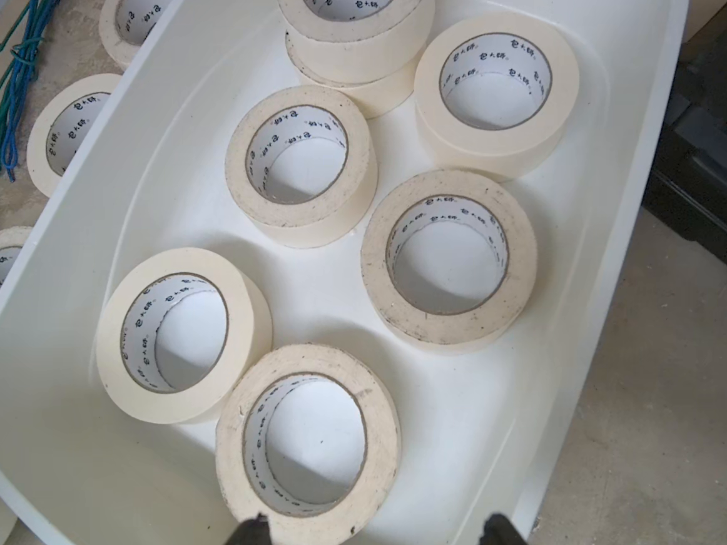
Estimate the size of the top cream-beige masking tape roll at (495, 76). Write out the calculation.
Physical size: about 12.2 cm
Opposite edges: (474, 169), (514, 13)
Apparent size = sqrt((514 - 474)^2 + (169 - 13)^2) = 161 px
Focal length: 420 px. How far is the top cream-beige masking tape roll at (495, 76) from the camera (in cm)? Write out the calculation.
Depth = focal length * physical size / apparent size = 420 * 12.2 / 161 = 31.8 cm
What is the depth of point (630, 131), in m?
0.243
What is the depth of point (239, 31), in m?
0.353
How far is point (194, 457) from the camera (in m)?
0.304
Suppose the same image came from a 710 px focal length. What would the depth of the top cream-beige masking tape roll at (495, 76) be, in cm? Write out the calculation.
Depth = focal length * physical size / apparent size = 710 * 12.2 / 161 = 53.8 cm
